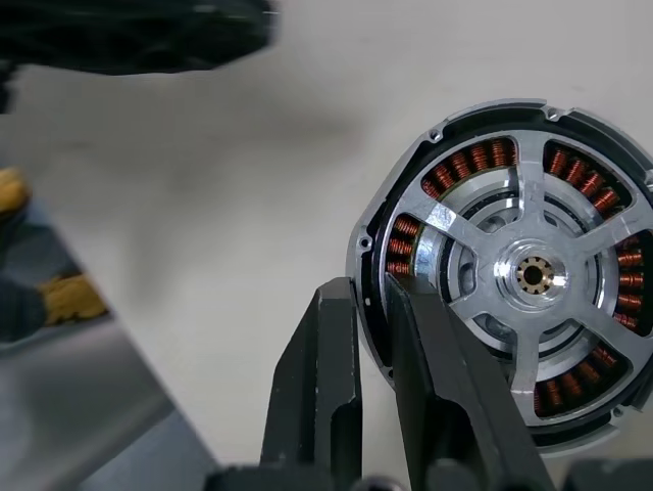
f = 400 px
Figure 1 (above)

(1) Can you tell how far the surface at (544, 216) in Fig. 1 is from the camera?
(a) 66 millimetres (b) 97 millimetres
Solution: b
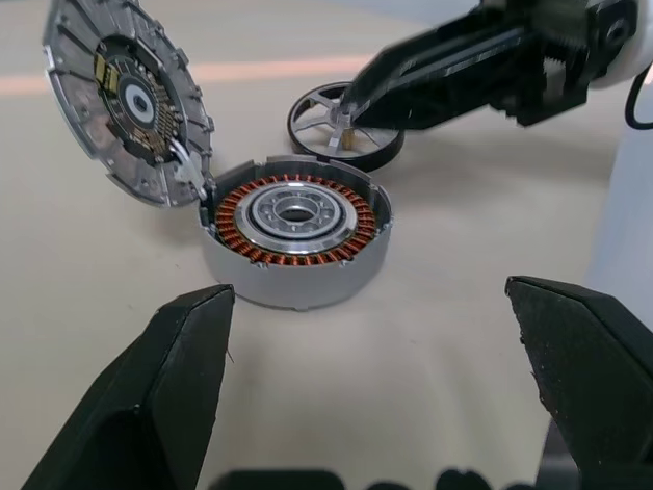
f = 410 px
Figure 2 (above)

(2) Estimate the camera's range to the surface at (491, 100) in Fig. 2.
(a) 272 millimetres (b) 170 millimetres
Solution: b
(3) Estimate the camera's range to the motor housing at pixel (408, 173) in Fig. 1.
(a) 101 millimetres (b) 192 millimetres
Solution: a
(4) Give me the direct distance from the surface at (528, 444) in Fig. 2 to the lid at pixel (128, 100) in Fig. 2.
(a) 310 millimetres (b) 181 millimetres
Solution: b
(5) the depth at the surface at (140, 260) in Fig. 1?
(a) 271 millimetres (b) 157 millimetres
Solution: b
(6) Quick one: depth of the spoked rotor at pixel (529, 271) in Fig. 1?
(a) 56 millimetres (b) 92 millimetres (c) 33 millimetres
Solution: b
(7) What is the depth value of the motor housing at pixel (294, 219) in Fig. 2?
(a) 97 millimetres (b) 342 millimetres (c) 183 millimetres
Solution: c
